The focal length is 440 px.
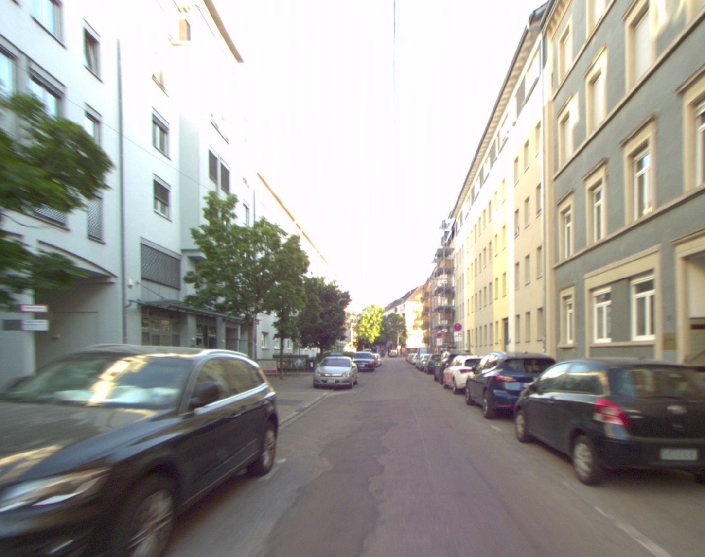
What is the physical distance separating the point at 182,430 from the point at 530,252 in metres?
19.6

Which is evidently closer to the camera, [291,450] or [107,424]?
[107,424]

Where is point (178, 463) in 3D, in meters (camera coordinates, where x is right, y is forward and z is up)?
(-1.40, 3.54, -1.50)

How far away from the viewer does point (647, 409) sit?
4284 mm

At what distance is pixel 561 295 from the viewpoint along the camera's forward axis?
1680 centimetres

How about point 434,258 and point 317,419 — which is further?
point 434,258

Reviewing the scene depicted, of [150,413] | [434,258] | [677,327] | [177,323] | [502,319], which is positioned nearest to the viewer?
[150,413]

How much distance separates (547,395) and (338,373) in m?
13.4

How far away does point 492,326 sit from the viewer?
29.1 metres

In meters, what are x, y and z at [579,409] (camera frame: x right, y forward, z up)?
(2.72, 4.83, -1.53)

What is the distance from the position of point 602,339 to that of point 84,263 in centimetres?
1743

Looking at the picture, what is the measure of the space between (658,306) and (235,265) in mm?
13686

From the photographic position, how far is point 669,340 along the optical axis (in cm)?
969

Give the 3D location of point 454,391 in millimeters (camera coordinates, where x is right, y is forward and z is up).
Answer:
(3772, 15461, -4117)

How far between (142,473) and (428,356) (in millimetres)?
29163

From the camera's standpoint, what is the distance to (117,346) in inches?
682

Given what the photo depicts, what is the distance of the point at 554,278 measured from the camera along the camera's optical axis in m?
17.7

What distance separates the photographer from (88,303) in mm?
17613

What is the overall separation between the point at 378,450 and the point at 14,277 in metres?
6.20

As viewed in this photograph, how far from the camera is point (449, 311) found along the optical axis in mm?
48924

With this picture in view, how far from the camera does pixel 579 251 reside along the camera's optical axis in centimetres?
1501

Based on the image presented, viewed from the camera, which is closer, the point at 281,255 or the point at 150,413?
the point at 150,413

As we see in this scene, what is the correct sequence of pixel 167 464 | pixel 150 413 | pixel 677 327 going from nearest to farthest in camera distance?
pixel 167 464 < pixel 150 413 < pixel 677 327
